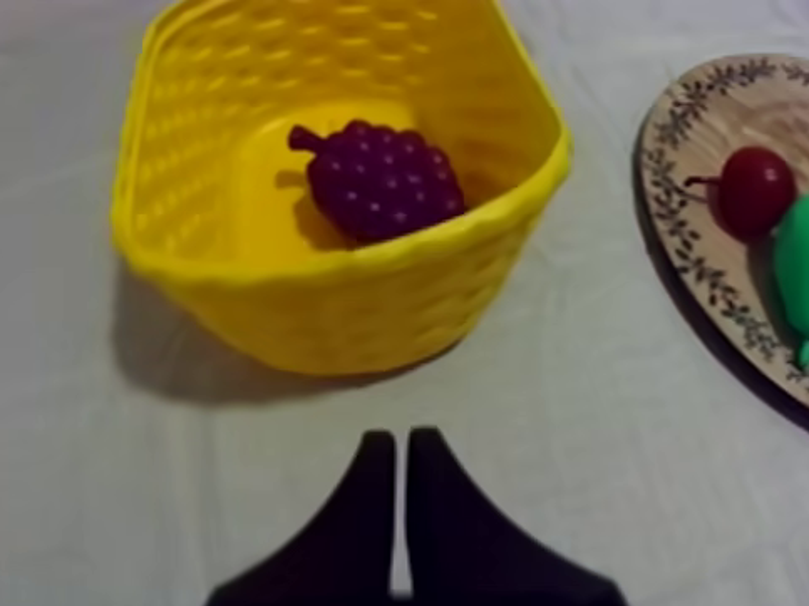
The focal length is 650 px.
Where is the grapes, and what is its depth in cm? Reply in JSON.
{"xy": [382, 181], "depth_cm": 32.7}
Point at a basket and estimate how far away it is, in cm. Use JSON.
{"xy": [322, 310], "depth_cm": 24.8}
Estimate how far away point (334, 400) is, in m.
0.320
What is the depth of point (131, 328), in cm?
35.4
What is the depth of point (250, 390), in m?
0.327
